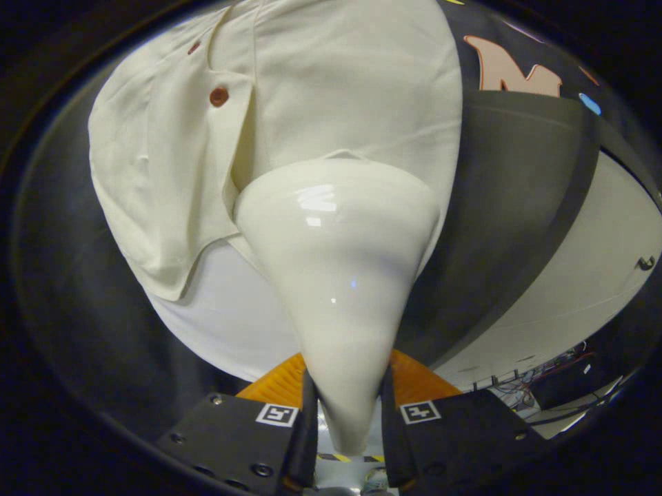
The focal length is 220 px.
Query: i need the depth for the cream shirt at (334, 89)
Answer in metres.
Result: 0.087
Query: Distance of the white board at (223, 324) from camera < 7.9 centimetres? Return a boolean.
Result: False
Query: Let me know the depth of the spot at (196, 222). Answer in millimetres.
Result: 139
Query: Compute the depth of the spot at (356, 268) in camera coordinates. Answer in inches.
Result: 4.1
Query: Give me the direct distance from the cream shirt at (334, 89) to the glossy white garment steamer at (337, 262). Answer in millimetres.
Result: 104
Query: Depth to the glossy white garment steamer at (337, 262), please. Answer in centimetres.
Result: 10.5
